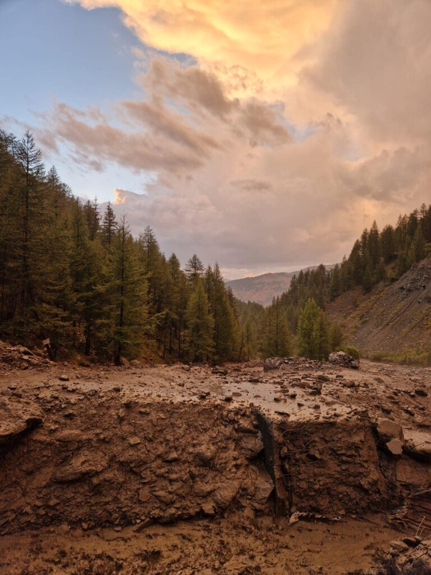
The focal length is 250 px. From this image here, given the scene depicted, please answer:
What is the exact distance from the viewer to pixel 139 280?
62.1 feet

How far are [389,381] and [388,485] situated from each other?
34.0 ft

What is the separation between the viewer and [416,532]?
723 cm

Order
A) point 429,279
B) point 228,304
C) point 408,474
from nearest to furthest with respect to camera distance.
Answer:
1. point 408,474
2. point 228,304
3. point 429,279

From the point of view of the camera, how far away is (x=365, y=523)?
7.82 m

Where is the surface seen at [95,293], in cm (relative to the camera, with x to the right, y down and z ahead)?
(-1008, 50, 2091)

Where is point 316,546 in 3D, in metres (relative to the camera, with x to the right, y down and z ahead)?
(2.94, 7.51, 7.22)

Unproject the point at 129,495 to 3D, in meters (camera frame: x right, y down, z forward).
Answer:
(-2.75, 6.64, 7.93)

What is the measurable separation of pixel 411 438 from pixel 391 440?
1.19 metres

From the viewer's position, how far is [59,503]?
7.54 metres

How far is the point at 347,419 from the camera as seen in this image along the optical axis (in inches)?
365

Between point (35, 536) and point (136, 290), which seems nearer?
point (35, 536)

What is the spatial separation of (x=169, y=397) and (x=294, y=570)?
630 cm

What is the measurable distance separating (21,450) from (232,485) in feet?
22.7

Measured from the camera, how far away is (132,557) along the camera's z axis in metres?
6.79

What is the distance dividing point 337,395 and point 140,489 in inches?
369

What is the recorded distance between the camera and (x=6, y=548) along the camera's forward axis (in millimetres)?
6656

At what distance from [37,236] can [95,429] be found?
1403cm

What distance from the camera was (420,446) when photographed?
8.84m

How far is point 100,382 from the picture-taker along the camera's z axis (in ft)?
39.8

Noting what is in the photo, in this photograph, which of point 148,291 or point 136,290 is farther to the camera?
point 148,291

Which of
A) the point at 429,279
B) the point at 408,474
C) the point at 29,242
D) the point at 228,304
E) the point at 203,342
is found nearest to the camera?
the point at 408,474

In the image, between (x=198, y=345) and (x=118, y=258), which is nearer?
(x=118, y=258)
